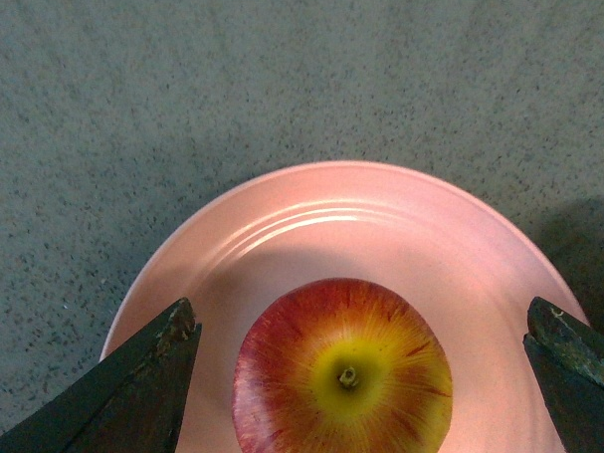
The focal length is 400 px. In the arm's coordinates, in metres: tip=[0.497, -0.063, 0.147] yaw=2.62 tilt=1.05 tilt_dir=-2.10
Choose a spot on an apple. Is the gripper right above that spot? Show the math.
Apple: at (343, 372)
Spot straight below the gripper: (343, 329)
Error right in the image ≈ 0.000 m
Error up in the image ≈ -0.013 m
Image right, in the arm's axes = (cos(yaw), sin(yaw)) = (cos(2.62), sin(2.62)) = (-0.867, 0.498)
Image up, in the arm's axes = (-sin(yaw), cos(yaw)) = (-0.498, -0.867)
Move = error right × image right + error up × image up = 0.000 × (-0.867, 0.498) + (-0.013) × (-0.498, -0.867) = (0.006, 0.011) m
Goal = tip + move = (0.497, -0.063) + (0.006, 0.011) = (0.503, -0.052) m
Length of the move = √(0.006² + 0.011²) = 0.013 m
Lined up (within 0.02 m)? 0.013 < 0.02, so yes
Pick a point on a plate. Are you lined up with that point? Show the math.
Plate: at (339, 224)
Spot straight below the gripper: (343, 329)
Error right in the image ≈ 0.005 m
Error up in the image ≈ 0.069 m
Image right, in the arm's axes = (cos(yaw), sin(yaw)) = (cos(2.62), sin(2.62)) = (-0.867, 0.498)
Image up, in the arm's axes = (-sin(yaw), cos(yaw)) = (-0.498, -0.867)
Move = error right × image right + error up × image up = 0.005 × (-0.867, 0.498) + 0.069 × (-0.498, -0.867) = (-0.039, -0.057) m
Goal = tip + move = (0.497, -0.063) + (-0.039, -0.057) = (0.458, -0.120) m
Length of the move = √((-0.039)² + (-0.057)²) = 0.069 m
Lined up (within 0.02 m)? 0.069 ≥ 0.02, so no
